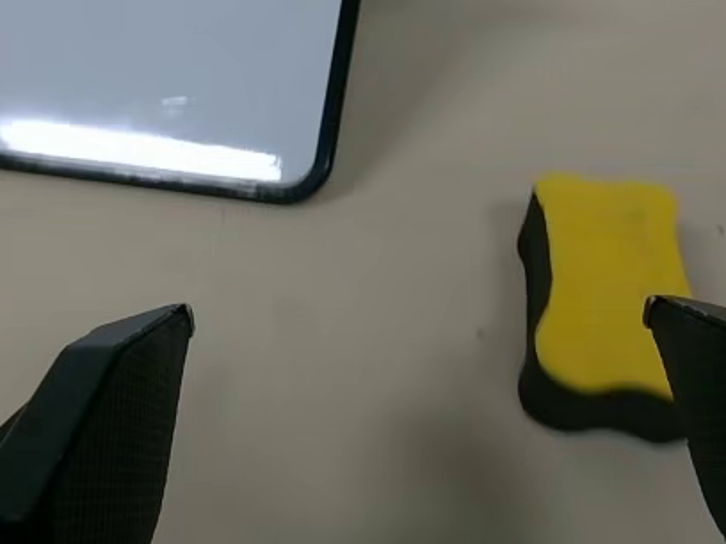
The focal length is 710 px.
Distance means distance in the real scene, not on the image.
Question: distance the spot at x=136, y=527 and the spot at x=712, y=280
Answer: Close to 15.9 cm.

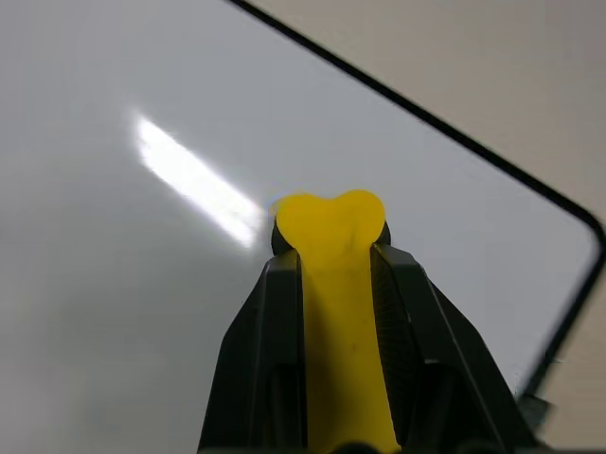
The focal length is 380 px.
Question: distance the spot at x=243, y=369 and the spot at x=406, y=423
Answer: Close to 3.3 cm.

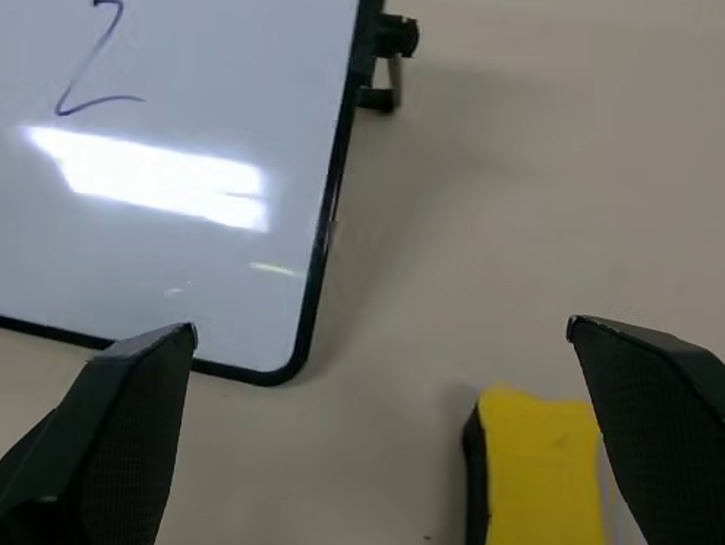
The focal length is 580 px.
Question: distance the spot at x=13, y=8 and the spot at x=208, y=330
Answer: Close to 14.2 cm.

